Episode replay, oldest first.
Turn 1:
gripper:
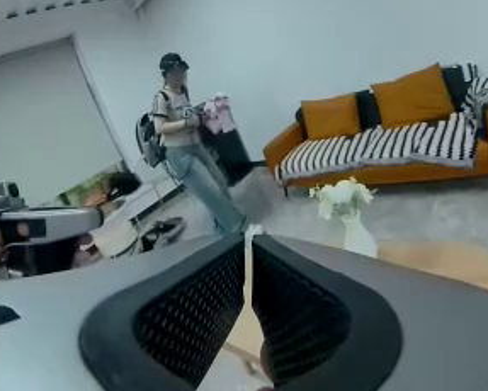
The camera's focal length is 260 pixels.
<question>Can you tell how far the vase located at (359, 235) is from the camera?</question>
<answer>0.79 m</answer>
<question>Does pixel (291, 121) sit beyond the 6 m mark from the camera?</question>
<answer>no</answer>
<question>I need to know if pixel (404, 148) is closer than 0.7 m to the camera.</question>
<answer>no</answer>
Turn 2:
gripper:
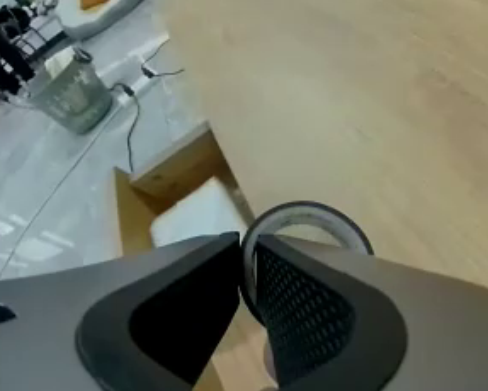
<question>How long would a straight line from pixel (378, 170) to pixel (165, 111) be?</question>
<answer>0.96 m</answer>
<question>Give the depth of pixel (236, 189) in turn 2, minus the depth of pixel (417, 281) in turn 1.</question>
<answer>0.21 m</answer>
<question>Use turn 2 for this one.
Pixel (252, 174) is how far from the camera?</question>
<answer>0.17 m</answer>
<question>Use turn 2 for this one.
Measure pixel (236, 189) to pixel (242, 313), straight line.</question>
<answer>0.13 m</answer>
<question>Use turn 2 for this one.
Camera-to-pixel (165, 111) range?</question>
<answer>0.96 m</answer>
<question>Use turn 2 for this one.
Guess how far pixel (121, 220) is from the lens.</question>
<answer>0.25 m</answer>
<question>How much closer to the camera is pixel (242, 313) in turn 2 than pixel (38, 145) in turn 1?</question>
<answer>2.18 m</answer>
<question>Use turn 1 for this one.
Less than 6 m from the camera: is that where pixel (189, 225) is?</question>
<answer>yes</answer>
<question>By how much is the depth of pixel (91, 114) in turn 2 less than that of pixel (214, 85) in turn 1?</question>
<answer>1.74 m</answer>
